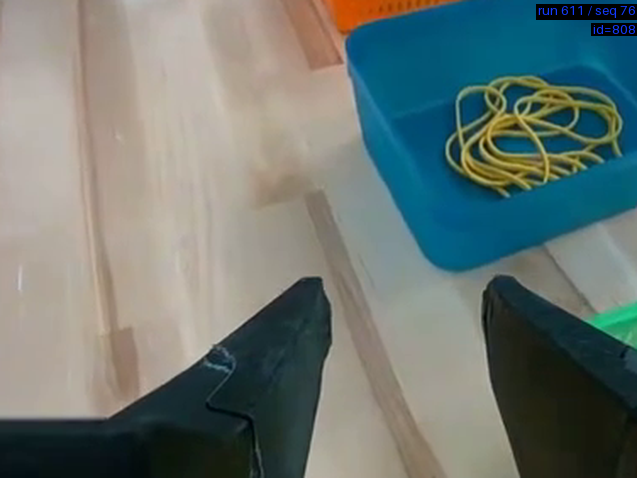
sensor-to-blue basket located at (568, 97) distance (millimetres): 332
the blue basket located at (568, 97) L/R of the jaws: right
